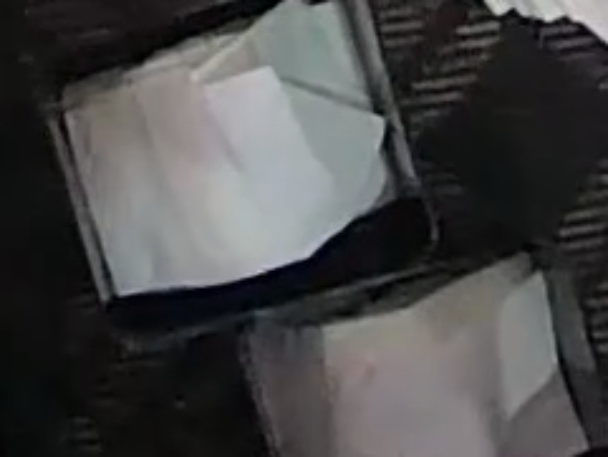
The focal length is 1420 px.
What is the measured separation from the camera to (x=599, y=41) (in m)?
0.614

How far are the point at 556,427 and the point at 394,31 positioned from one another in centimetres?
17.6

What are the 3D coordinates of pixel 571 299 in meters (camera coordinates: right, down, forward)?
(0.112, 0.029, 0.628)

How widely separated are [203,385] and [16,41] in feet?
0.541

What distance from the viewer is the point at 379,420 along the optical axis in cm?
57.3

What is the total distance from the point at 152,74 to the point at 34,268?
0.118 m

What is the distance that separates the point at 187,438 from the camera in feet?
1.971

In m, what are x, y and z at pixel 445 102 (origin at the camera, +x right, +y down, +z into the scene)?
(0.060, -0.054, 0.619)

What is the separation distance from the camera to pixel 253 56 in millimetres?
537

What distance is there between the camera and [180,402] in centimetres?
60.4

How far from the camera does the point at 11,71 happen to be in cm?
59.5

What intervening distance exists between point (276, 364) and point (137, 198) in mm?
95

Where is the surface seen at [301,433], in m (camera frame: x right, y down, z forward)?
(-0.002, 0.083, 0.589)

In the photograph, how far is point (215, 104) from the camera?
20.83 inches

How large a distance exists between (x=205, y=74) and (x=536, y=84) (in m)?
0.162

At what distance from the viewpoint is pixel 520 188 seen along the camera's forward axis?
2.051ft

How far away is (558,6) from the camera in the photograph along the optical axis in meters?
0.579

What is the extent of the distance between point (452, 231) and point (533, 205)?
0.118 ft
